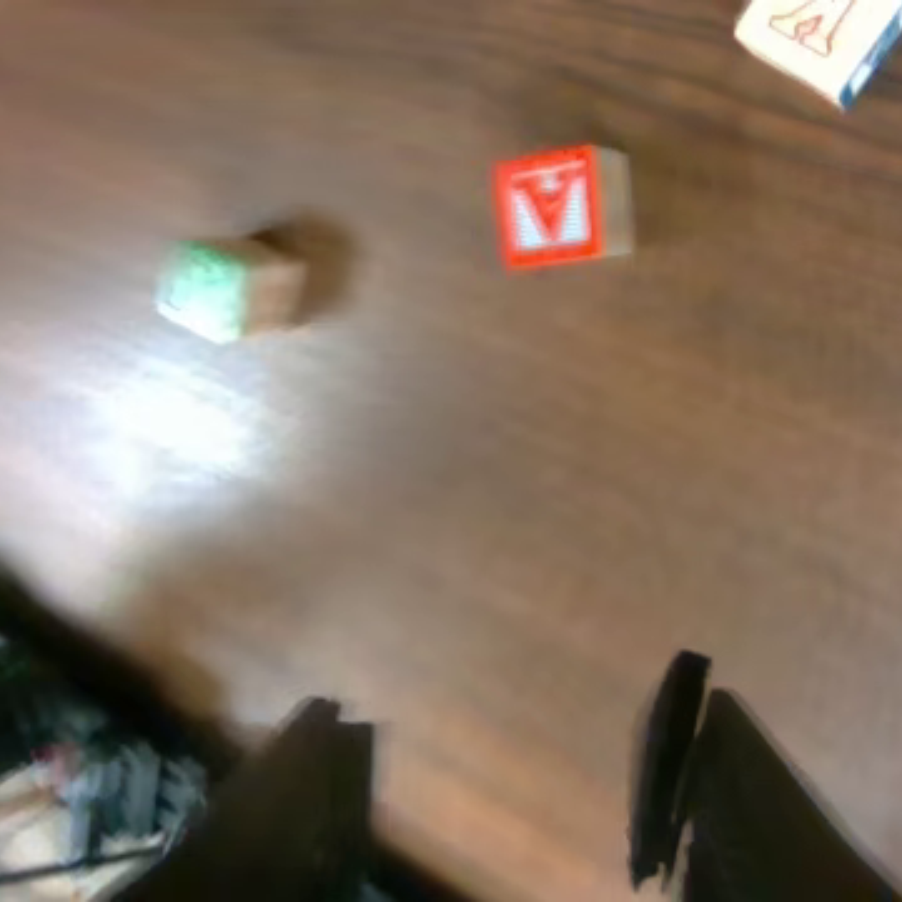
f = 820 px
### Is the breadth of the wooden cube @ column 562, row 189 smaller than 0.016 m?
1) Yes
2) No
2) No

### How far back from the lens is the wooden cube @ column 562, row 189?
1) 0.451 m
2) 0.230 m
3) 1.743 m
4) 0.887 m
2) 0.230 m

